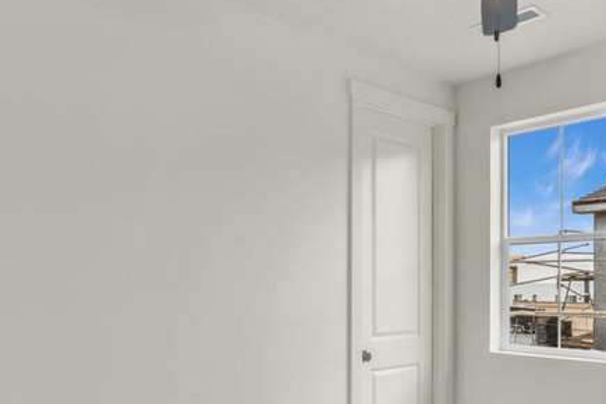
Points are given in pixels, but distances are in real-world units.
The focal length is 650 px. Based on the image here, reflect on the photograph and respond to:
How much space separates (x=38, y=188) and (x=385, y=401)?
214cm

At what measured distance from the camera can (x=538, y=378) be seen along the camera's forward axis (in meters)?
3.47

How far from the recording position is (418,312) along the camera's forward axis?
3.97m

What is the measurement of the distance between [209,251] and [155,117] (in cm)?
61

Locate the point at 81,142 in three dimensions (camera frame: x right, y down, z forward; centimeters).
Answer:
(-82, -21, 282)

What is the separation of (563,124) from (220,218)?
2013 mm

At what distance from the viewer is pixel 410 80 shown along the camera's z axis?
13.1 ft

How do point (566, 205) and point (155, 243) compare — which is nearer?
point (155, 243)

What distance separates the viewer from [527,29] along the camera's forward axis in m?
3.23

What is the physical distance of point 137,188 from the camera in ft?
9.61

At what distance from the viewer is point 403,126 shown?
399 centimetres

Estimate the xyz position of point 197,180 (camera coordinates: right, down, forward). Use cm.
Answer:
(-44, -8, 310)

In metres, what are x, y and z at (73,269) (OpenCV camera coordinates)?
(-0.85, 0.28, 2.73)

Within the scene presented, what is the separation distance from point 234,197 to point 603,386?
2116 mm

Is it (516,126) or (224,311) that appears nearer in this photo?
(224,311)

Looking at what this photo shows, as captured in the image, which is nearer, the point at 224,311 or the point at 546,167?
the point at 224,311

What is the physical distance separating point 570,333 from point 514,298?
0.45 metres

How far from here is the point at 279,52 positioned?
3444 millimetres

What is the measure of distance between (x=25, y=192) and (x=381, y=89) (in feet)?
6.37

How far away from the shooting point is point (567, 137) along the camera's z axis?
11.9 feet

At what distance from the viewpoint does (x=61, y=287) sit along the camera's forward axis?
270 centimetres
